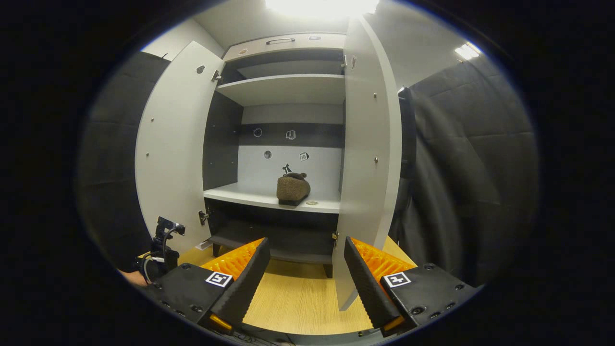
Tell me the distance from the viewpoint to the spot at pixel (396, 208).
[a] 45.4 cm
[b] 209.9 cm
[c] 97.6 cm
[c]
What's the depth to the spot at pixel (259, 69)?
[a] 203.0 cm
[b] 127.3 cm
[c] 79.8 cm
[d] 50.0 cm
[d]
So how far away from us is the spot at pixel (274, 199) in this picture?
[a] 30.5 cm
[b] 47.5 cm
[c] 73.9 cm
[b]
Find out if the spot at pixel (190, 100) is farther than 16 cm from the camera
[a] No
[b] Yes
[b]
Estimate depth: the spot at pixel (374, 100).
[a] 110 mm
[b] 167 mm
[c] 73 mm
[b]
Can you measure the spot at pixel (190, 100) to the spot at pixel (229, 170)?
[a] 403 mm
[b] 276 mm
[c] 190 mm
[a]
